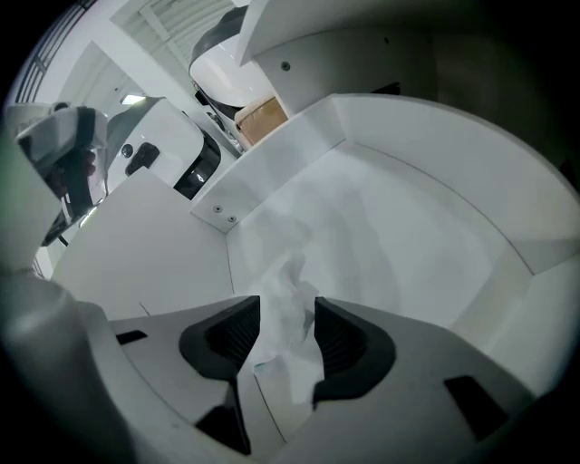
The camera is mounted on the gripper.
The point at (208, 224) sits 222 mm from the camera.
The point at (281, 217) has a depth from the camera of 195 mm.
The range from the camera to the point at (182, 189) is 486 mm.
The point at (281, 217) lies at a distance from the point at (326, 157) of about 127 mm.
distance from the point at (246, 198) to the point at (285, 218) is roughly 80 mm
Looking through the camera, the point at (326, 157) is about 208 mm away.
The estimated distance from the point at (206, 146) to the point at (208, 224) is 517 mm.
